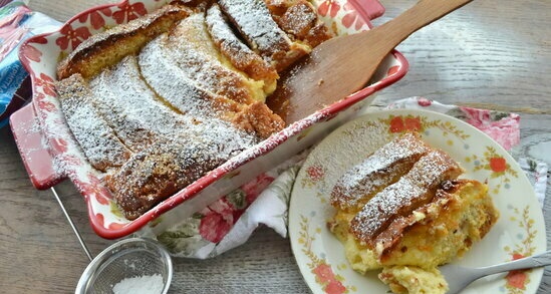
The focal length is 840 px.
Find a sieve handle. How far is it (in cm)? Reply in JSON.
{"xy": [72, 225], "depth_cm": 70.0}
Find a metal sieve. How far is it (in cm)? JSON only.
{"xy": [126, 267], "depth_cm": 67.3}
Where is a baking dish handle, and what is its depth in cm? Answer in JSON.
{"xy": [34, 149], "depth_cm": 66.6}
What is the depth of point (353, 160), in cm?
70.9
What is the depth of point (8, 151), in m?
0.749
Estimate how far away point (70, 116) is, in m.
0.688
